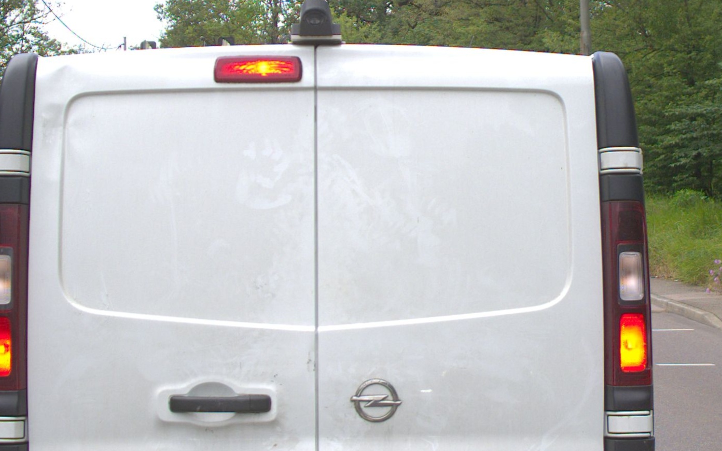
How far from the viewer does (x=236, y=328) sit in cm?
462

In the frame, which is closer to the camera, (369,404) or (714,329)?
(369,404)

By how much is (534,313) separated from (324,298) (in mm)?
551

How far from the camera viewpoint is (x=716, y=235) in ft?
97.2

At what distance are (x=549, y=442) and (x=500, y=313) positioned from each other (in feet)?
1.17

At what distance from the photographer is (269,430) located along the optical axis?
4477 mm

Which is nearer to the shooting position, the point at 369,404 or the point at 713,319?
the point at 369,404

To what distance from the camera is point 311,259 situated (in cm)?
463

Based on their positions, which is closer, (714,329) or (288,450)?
(288,450)

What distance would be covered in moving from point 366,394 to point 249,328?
0.35 m

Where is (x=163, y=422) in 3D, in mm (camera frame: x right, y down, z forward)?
(-515, 510, 4636)

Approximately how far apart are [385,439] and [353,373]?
0.19 m

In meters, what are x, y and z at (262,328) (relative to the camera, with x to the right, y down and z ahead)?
(-0.25, 0.27, 4.59)

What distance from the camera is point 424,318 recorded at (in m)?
4.61

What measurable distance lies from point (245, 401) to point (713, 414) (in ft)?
28.2

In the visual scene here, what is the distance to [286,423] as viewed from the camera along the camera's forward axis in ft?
15.0

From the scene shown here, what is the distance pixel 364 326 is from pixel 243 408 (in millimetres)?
379

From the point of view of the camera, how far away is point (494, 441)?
15.1 ft

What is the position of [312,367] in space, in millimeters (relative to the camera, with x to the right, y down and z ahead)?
(-126, 367, 4624)

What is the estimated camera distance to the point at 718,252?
27.0 meters

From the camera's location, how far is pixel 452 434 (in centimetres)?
461
